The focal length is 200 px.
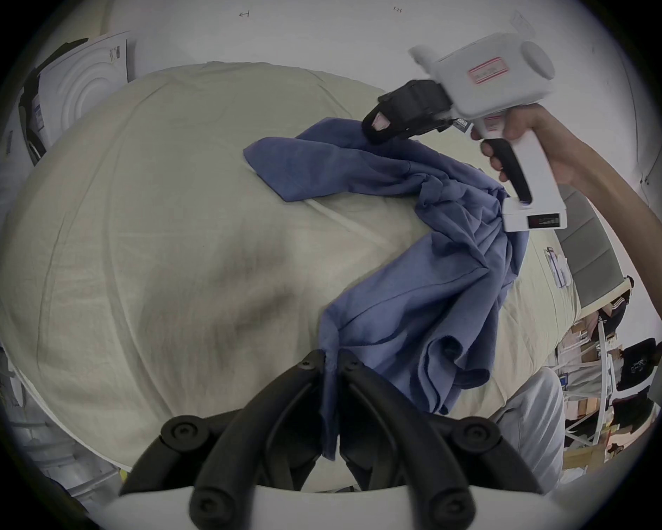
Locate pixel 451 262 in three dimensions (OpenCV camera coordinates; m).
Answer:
(0.112, -0.002, 0.165)

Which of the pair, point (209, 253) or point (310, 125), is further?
point (310, 125)

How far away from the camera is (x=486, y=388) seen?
0.137 m

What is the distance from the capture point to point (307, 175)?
16.8cm

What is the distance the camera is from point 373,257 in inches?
6.38

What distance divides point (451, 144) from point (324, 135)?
0.515m

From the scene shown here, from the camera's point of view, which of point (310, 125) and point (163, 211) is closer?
point (163, 211)

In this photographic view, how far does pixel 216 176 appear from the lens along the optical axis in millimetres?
154

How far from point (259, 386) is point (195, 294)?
6.9cm

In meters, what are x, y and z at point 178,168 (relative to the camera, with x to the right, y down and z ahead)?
(-0.151, -0.095, 0.146)

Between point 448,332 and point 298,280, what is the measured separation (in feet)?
0.351

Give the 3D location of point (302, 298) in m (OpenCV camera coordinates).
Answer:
(-0.019, 0.022, 0.129)

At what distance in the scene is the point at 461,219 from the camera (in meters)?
0.186

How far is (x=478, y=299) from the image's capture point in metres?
0.133

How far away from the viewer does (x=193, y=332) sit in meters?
0.097

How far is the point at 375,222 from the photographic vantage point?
18.2 cm

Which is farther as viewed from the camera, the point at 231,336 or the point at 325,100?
the point at 325,100

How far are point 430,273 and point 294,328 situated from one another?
118mm

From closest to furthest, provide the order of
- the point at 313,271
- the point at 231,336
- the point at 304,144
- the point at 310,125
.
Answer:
the point at 231,336 → the point at 313,271 → the point at 304,144 → the point at 310,125

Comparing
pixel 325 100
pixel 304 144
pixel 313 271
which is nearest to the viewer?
pixel 313 271

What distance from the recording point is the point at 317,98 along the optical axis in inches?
12.57

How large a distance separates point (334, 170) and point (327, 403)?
17.9 centimetres

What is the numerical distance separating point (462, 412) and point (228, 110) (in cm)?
46.8
